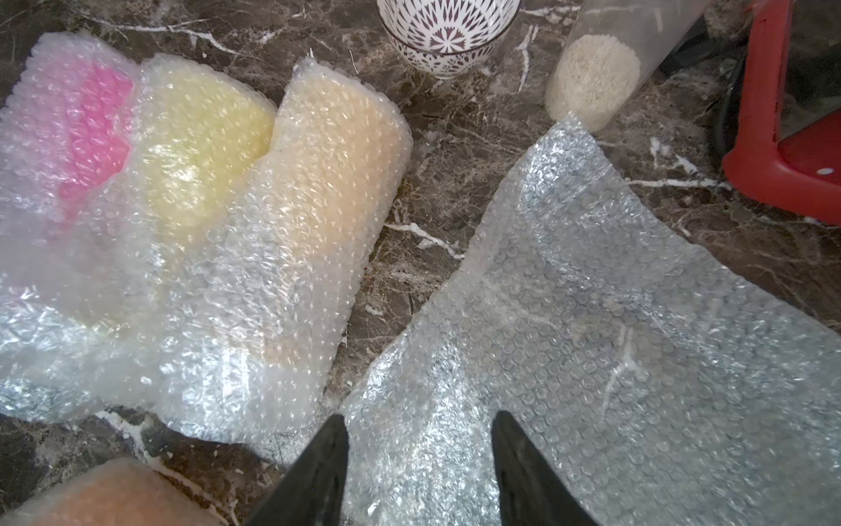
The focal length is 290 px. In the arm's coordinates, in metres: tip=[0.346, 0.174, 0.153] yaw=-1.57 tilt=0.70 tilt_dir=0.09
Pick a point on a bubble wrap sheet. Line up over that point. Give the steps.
Bubble wrap sheet: pixel (664, 378)
Going straight down, the gripper lands at: (433, 375)
Gap right in the picture: about 0.169 m
Gap up in the picture: about 0.001 m
Picture right, in the arm's axes = (cos(yaw), sin(yaw)) = (cos(-1.57), sin(-1.57)) = (0.001, -1.000)
Picture up, in the arm's axes = (-sin(yaw), cos(yaw)) = (1.000, 0.001)
Move = gap right * picture right + gap up * picture up = 0.169 * (0.001, -1.000) + 0.001 * (1.000, 0.001) = (0.001, -0.169) m
Target = tip + move = (0.346, 0.174) + (0.001, -0.169) = (0.347, 0.005) m
Distance to move = sqrt(0.001^2 + (-0.169)^2) = 0.169 m
Lined up to begin with (within 0.02 m)? 0.169 >= 0.02, so no
